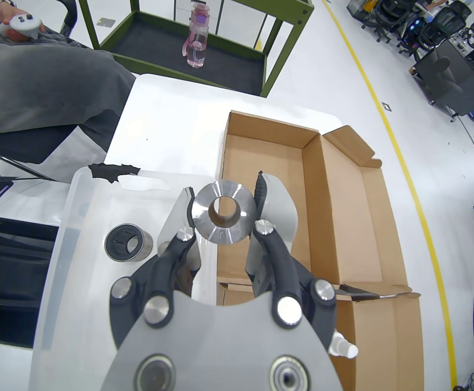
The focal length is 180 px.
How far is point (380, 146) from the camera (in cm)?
152.8
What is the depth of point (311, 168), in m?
0.408
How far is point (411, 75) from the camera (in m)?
2.510
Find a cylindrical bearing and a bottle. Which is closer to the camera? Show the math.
Cylindrical bearing: pixel (127, 243), depth ≈ 27.9 cm
Bottle: pixel (196, 42), depth ≈ 68.5 cm
Compare the depths: 27.9 < 68.5
Closer to the camera: cylindrical bearing
